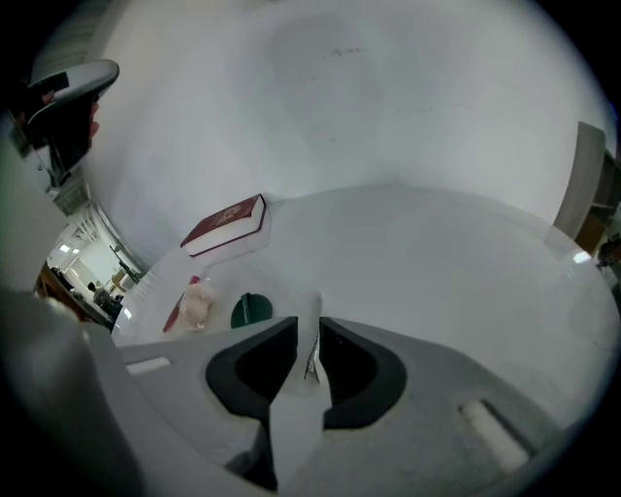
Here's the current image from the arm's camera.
- In this picture, how far from the camera is point column 241, row 115? Give it in metres. Leave out the unit.
= 0.277
- Check which of point column 212, row 169 and point column 188, row 241 is farther from the camera.
= point column 212, row 169
- I'd like to know which is nearer the camera: point column 282, row 157 or point column 384, row 264.
= point column 384, row 264
- Between point column 384, row 264 and point column 424, row 171, what's the distance? Give it in metres. Leave out the unit.
= 0.290
